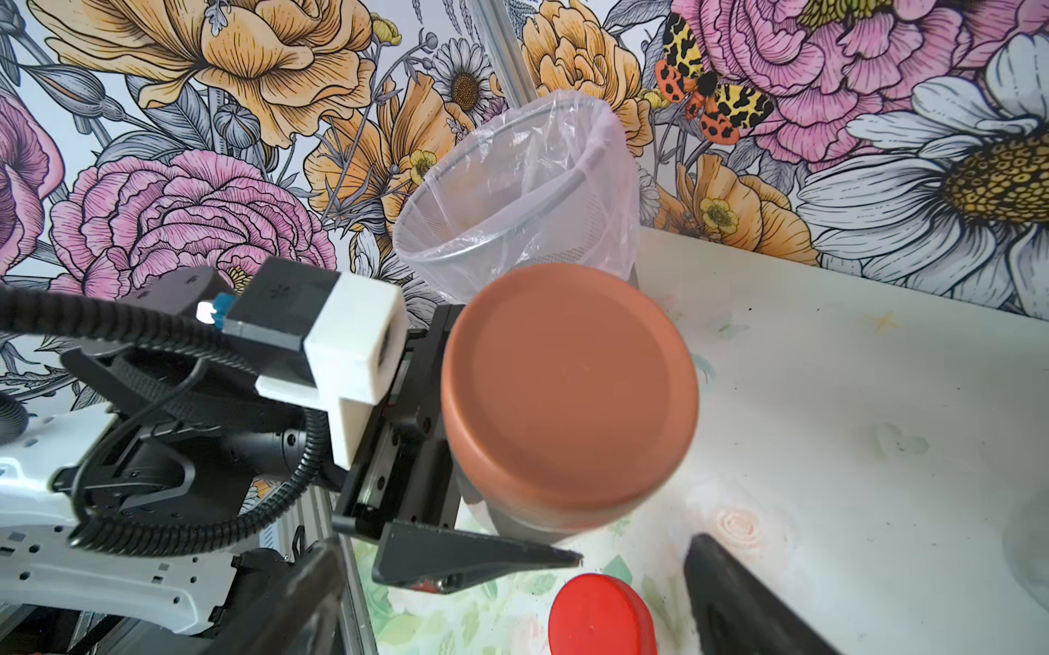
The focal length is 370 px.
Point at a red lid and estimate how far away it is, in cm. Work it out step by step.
Location: (599, 615)
Edges: (550, 614), (650, 614)
Apparent size = 650 − 550 = 100 px
Actual size ≈ 6.9 cm
Distance from the camera = focal length × actual size / apparent size = 370 × 6.9 / 100 = 25.5 cm
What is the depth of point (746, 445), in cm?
39.0
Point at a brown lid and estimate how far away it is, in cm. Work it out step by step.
Location: (570, 387)
Edges: (484, 289), (644, 497)
Apparent size = √((644 − 484)² + (497 − 289)²) = 262 px
Actual size ≈ 6.9 cm
Distance from the camera = focal length × actual size / apparent size = 370 × 6.9 / 262 = 9.7 cm
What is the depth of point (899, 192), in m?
0.368
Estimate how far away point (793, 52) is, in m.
0.357
